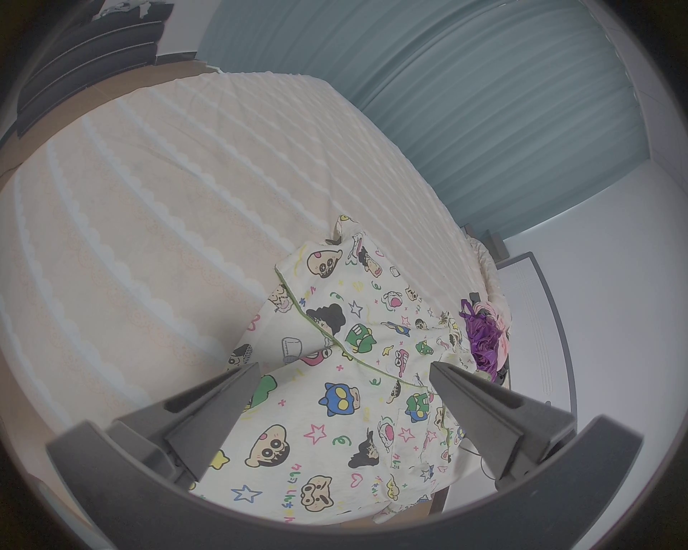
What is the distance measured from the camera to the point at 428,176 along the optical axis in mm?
1274

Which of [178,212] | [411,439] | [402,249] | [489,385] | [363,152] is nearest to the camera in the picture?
[489,385]

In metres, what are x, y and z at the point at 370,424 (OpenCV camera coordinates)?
(0.037, 0.201, 0.206)

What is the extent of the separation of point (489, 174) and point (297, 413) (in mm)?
1758

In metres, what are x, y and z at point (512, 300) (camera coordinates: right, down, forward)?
(1.325, 0.206, 1.127)

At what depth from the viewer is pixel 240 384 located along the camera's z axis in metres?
0.07

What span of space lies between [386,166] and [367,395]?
73.3cm

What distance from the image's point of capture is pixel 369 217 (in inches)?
15.91

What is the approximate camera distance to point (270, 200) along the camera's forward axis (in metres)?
0.25

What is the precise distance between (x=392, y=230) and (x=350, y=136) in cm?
39.1

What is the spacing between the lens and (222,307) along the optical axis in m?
0.17

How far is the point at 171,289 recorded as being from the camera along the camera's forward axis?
0.14m

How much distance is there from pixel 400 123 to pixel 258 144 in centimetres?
124.8

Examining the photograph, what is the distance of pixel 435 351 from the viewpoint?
14.98 inches

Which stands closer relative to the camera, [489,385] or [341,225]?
[489,385]

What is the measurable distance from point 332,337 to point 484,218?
194.3 cm

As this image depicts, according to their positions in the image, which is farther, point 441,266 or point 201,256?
point 441,266

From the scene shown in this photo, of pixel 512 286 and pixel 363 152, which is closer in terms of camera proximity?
pixel 363 152

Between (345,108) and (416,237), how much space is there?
0.72 metres

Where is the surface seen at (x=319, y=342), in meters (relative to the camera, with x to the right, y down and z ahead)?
(-0.029, 0.082, 0.214)

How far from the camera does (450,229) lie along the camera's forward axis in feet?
3.09

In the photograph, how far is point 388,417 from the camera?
22.7 cm

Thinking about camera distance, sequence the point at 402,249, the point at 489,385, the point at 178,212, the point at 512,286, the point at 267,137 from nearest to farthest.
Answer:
the point at 489,385
the point at 178,212
the point at 267,137
the point at 402,249
the point at 512,286
